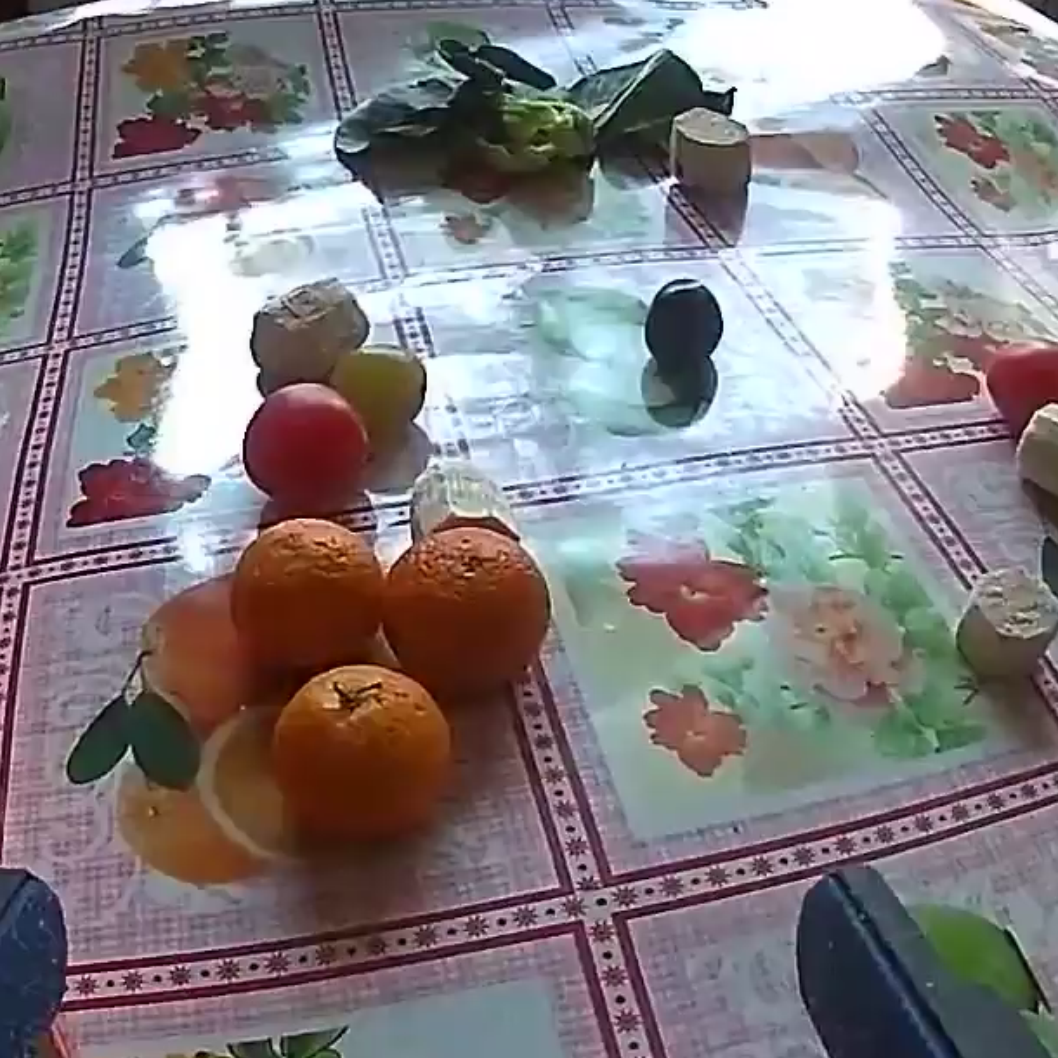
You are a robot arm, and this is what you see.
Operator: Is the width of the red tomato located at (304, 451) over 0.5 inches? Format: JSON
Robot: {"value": true}
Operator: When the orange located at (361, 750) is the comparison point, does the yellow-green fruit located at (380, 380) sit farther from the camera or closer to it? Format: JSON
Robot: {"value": "farther"}
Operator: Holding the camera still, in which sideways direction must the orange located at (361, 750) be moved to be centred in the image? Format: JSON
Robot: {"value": "right"}
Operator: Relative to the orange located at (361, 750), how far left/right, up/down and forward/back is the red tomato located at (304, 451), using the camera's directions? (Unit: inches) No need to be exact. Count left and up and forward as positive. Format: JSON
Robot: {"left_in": 1, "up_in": 3, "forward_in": 3}
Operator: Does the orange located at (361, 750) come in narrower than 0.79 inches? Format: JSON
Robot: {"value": false}
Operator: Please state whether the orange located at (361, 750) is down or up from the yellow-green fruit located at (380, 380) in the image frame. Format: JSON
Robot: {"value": "down"}
